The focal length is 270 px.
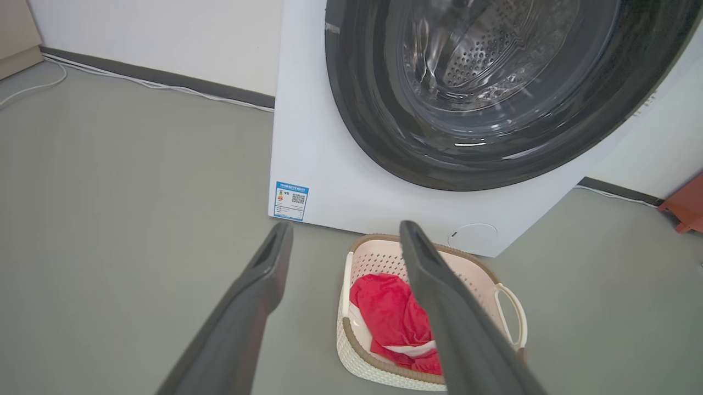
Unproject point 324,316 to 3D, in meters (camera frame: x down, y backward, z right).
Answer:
(0.245, -0.504, -0.049)

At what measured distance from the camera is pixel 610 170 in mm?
1076

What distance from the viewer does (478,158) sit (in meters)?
0.475

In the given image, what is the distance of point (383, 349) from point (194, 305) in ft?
1.125

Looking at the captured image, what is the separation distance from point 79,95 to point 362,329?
42.11 inches

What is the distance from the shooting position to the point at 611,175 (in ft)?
3.594

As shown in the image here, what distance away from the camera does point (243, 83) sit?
98.9 cm

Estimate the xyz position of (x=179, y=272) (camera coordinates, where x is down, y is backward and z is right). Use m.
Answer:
(0.163, -0.501, -0.326)

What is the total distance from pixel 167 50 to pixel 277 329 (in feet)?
3.290

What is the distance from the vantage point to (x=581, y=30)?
35.9 cm

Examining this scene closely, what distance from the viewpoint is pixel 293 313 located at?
49.6cm

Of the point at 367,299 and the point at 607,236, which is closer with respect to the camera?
the point at 367,299

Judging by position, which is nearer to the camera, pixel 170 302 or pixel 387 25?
pixel 387 25

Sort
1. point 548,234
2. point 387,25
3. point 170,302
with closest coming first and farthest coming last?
point 387,25 → point 170,302 → point 548,234

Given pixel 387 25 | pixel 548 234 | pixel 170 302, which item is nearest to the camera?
pixel 387 25

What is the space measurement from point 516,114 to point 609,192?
1.100 meters

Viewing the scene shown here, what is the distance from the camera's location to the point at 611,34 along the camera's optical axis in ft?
1.136

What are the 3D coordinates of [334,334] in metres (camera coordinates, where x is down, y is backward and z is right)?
(0.269, -0.484, -0.030)

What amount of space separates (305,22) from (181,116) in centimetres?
68.8

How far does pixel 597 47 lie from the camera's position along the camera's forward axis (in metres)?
0.363

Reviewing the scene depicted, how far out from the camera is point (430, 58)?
1.304ft

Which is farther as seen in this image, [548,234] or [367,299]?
[548,234]

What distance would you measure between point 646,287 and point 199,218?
4.169 ft
